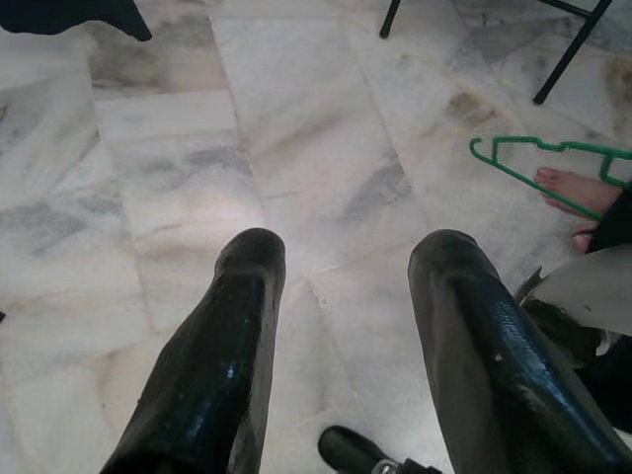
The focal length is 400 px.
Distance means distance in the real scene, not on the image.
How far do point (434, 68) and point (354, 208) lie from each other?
16.82 inches

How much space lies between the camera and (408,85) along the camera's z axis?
930 millimetres

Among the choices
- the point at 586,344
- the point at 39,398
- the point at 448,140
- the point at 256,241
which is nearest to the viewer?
the point at 256,241

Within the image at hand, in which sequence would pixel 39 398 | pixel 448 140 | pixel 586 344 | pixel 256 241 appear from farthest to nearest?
pixel 448 140
pixel 39 398
pixel 586 344
pixel 256 241

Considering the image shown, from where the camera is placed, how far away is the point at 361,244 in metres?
0.798

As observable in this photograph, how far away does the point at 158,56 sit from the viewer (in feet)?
3.056

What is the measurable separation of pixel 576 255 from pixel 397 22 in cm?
69.7

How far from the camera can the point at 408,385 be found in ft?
2.312

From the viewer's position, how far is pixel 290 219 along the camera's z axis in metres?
0.810

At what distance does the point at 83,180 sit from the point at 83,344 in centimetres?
34.1

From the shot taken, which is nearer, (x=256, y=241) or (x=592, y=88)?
(x=256, y=241)

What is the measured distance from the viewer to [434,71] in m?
0.945

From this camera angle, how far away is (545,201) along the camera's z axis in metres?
0.846

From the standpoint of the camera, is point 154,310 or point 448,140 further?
point 448,140

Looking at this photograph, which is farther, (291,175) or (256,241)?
(291,175)

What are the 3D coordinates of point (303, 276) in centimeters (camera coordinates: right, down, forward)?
(-2.5, 6.8, 77.1)

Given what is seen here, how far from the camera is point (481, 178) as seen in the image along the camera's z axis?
861 mm

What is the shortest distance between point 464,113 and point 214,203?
0.607m

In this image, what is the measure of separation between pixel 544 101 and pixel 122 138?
3.211ft

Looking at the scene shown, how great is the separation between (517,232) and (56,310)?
92.6 cm

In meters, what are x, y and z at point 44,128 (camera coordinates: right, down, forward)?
(-0.602, -0.253, 0.862)

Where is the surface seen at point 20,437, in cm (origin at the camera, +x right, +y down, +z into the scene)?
(-50.1, 33.0, 66.4)

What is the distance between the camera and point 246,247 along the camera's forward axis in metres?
0.091
